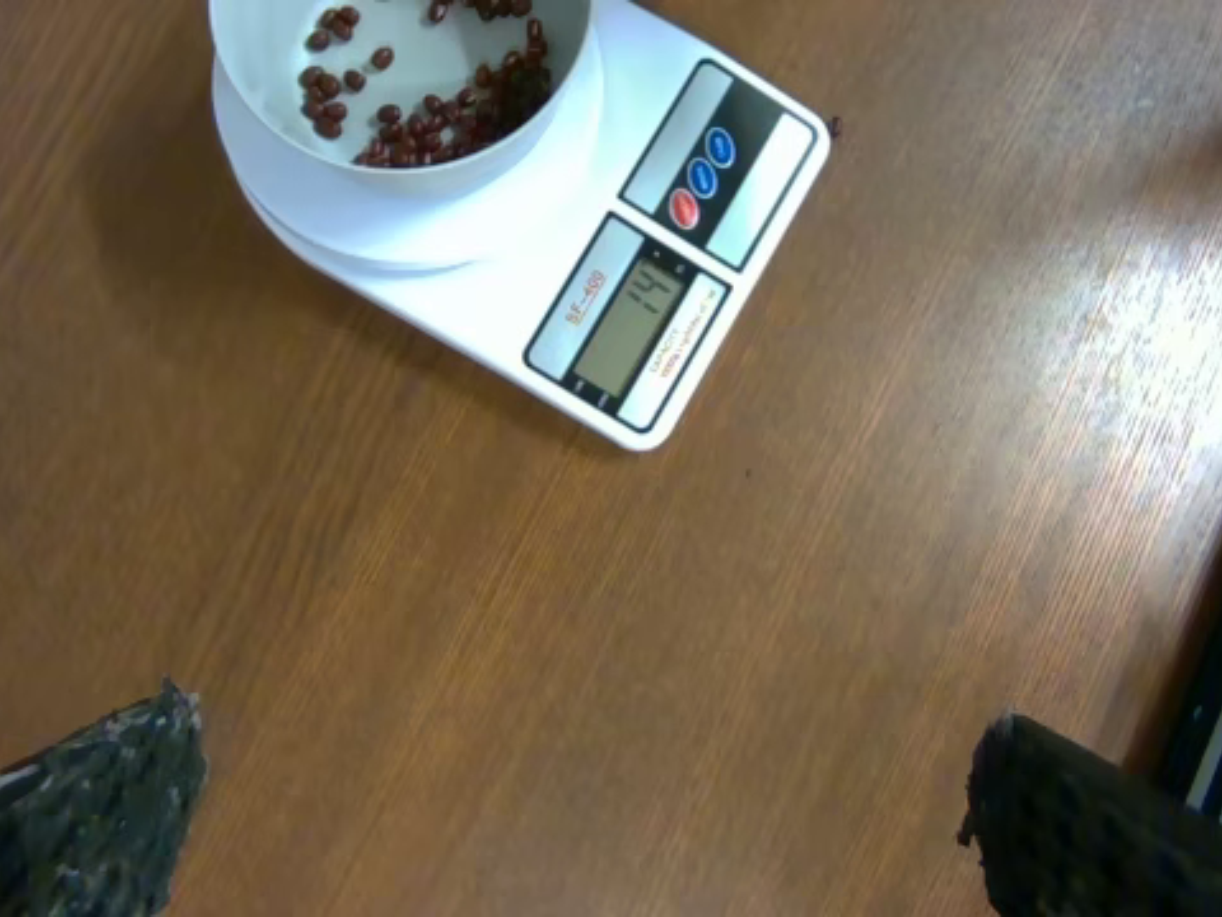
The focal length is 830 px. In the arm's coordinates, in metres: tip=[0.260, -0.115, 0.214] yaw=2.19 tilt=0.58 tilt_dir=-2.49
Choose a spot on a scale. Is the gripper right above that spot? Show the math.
Scale: pixel (579, 268)
Where the gripper would land: (605, 622)
Offset right in the image ≈ -0.011 m
Offset up in the image ≈ 0.132 m
Image right, in the arm's axes = (cos(yaw), sin(yaw)) = (cos(2.19), sin(2.19)) = (-0.580, 0.814)
Image up, in the arm's axes = (-sin(yaw), cos(yaw)) = (-0.814, -0.580)
Move = offset right × image right + offset up × image up = -0.011 × (-0.580, 0.814) + 0.132 × (-0.814, -0.580) = (-0.101, -0.086) m
Goal = tip + move = (0.260, -0.115) + (-0.101, -0.086) = (0.159, -0.201) m
Distance to move = √((-0.101)² + (-0.086)²) = 0.133 m
Lined up (within 0.02 m)? 0.133 ≥ 0.02, so no
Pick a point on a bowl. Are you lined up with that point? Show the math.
Bowl: pixel (250, 62)
Where the gripper would land: (605, 622)
Offset right in the image ≈ -0.116 m
Offset up in the image ≈ 0.181 m
Image right, in the arm's axes = (cos(yaw), sin(yaw)) = (cos(2.19), sin(2.19)) = (-0.580, 0.814)
Image up, in the arm's axes = (-sin(yaw), cos(yaw)) = (-0.814, -0.580)
Move = offset right × image right + offset up × image up = -0.116 × (-0.580, 0.814) + 0.181 × (-0.814, -0.580) = (-0.080, -0.199) m
Goal = tip + move = (0.260, -0.115) + (-0.080, -0.199) = (0.180, -0.314) m
Distance to move = √((-0.080)² + (-0.199)²) = 0.214 m
Lined up (within 0.02 m)? 0.214 ≥ 0.02, so no
